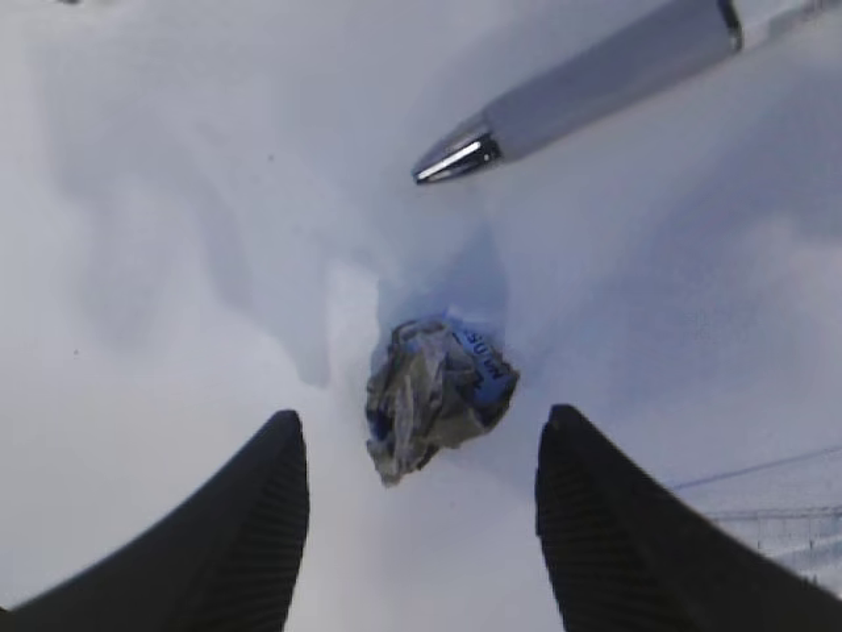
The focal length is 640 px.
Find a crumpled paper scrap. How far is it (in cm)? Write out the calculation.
Position in the image: (434, 396)
Opposite edges: (368, 421), (499, 348)
Apparent span = sqrt((499 - 368)**2 + (421 - 348)**2) = 150 px
Real span ~ 3.0 cm
Distance from the camera = focal length * real span / apparent span = 640 * 3.0 / 150 = 12.8 cm
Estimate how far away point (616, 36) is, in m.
0.105
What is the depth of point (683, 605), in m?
0.062
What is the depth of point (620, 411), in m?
0.138
